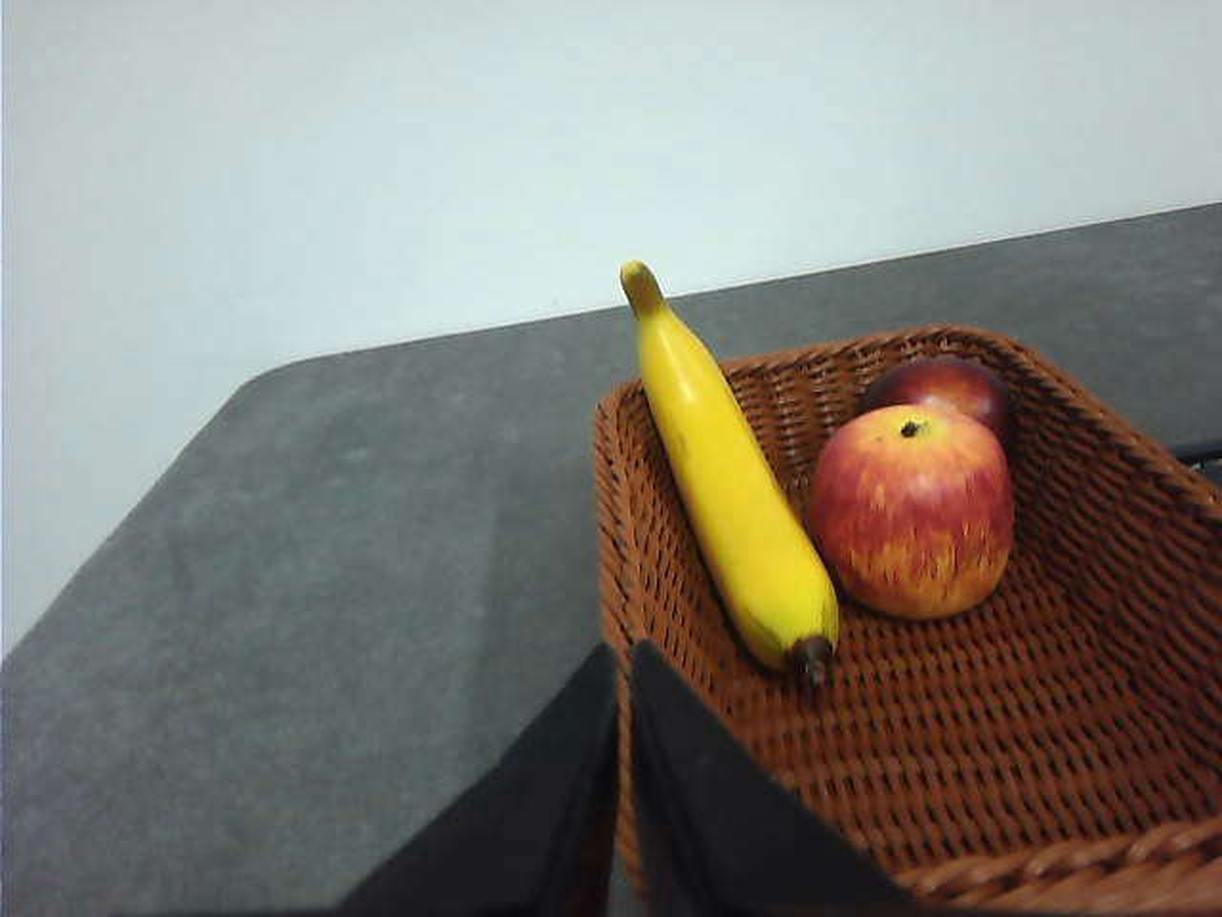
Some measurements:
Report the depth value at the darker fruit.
Its depth is about 34.0cm.

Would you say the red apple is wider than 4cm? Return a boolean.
True

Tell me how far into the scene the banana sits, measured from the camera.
It's 33.5cm away.

